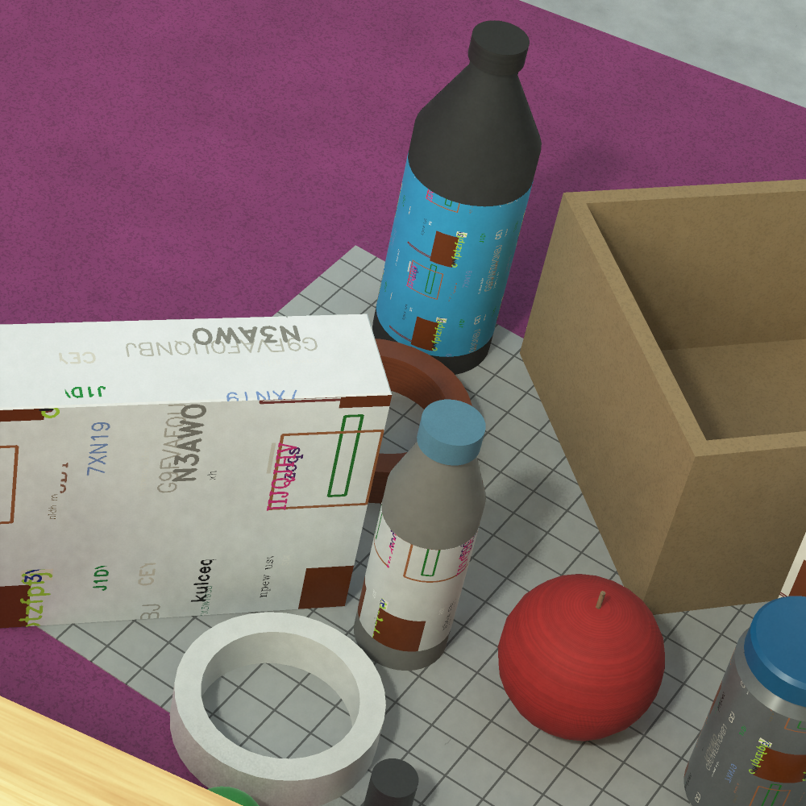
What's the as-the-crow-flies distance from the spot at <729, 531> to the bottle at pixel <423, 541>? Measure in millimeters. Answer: That's roughly 178 mm.
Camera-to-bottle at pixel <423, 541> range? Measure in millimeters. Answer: 1076 mm, roughly.
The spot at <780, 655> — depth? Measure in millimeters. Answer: Its depth is about 1027 mm.
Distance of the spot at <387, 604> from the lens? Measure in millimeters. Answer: Estimated at 1113 mm.
